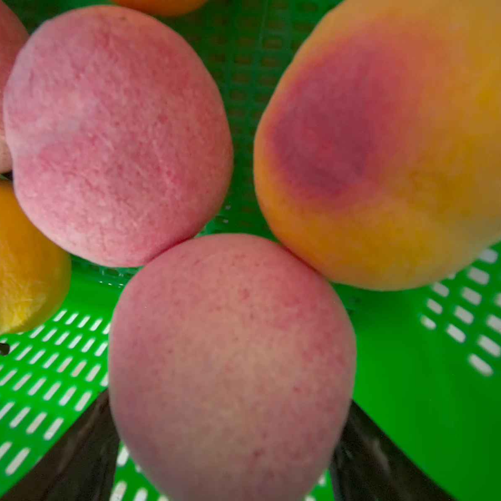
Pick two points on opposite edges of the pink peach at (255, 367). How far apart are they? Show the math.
Physical size ≈ 6.8 cm
Edges: (109, 367), (355, 367)
Apparent size = 355 - 109 = 246 px
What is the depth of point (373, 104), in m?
0.062
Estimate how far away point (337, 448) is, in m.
0.084
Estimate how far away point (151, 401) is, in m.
0.070
